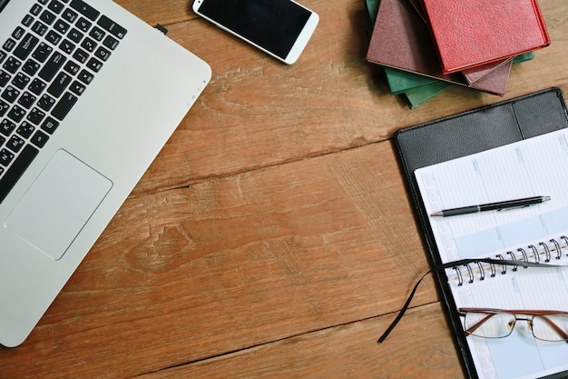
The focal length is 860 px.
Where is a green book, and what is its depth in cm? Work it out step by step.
Position in the image: (426, 93)
Edge pixels: (406, 100), (451, 84)
Apparent span = √((451 - 406)² + (100 - 84)²) = 48 px
Physical span ≈ 5.6 cm
Distance from the camera = focal length · physical span / apparent span = 860 · 5.6 / 48 = 100.3 cm
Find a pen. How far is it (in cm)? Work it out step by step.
Position in the image: (492, 206)
Edge pixels: (430, 214), (549, 198)
Apparent span = √((549 - 430)² + (214 - 198)²) = 120 px
Physical span ≈ 14.1 cm
Distance from the camera = focal length · physical span / apparent span = 860 · 14.1 / 120 = 101.0 cm
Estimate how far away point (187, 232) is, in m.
1.019
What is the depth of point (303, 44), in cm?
103.4
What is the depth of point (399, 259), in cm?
102.8
